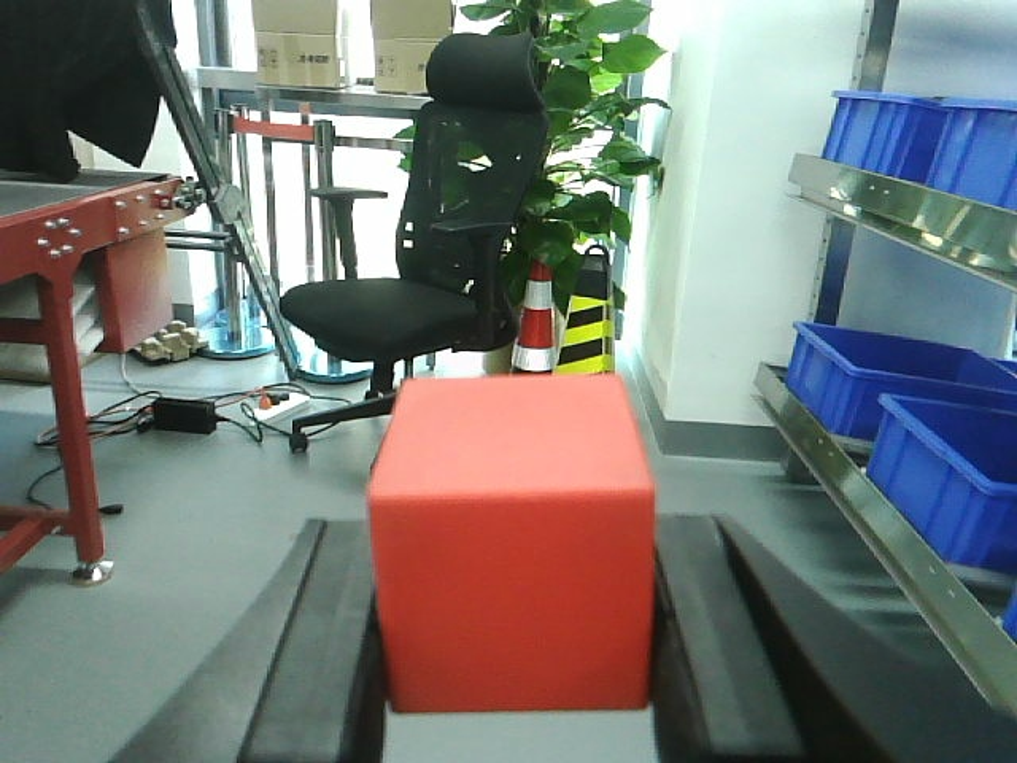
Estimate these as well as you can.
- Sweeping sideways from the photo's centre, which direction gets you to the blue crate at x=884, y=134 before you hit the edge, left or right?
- right
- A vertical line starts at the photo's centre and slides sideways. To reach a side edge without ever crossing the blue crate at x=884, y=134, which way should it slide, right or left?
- left
